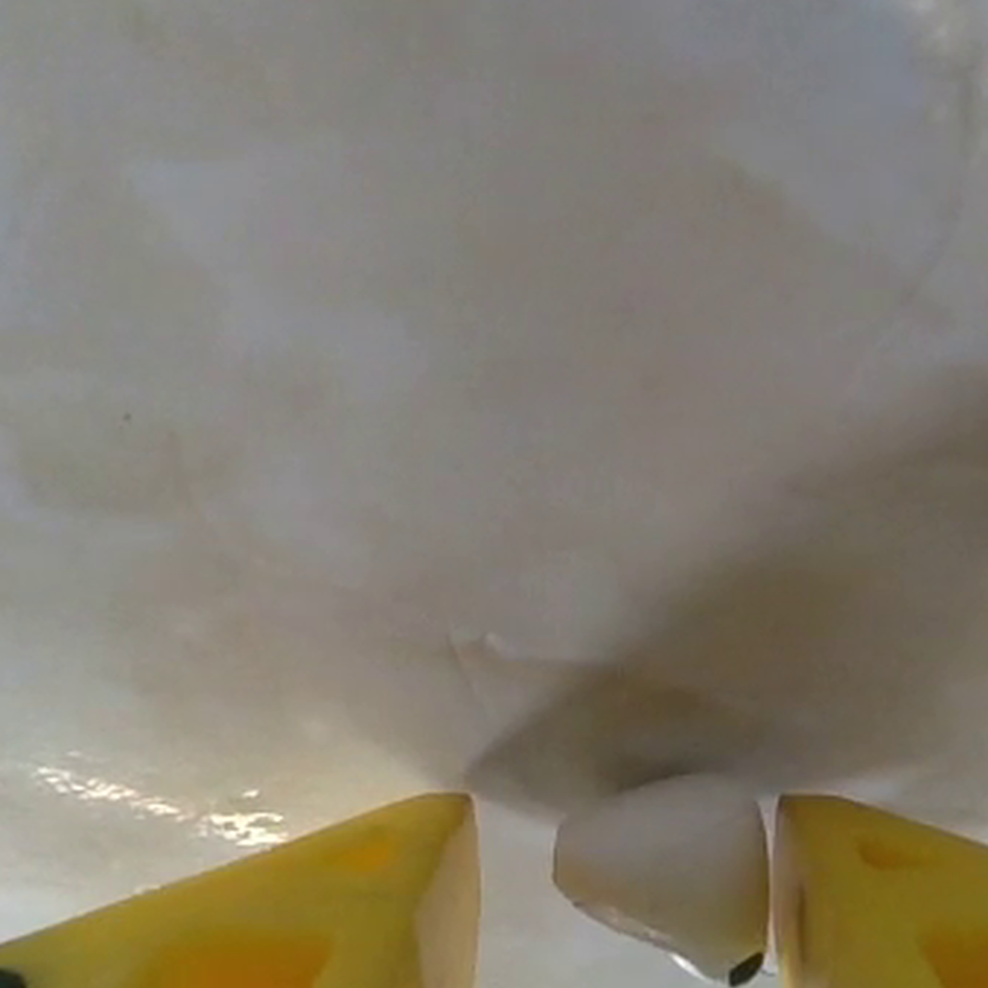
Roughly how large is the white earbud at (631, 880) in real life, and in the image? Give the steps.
Physical span ≈ 1.7 cm
Edges: (555, 880), (767, 880)
Span in the image = 767 − 555 = 212 px
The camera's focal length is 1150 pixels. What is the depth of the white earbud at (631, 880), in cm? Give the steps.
Depth = focal length × physical span / span in the image = 1150 × 1.7 / 212 = 9.2 cm
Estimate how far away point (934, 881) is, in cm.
7.4
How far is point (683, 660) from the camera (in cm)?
8.3
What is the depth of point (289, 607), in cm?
7.5
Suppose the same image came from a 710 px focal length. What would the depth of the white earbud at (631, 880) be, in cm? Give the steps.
Depth = focal length × physical span / span in the image = 710 × 1.7 / 212 = 5.7 cm
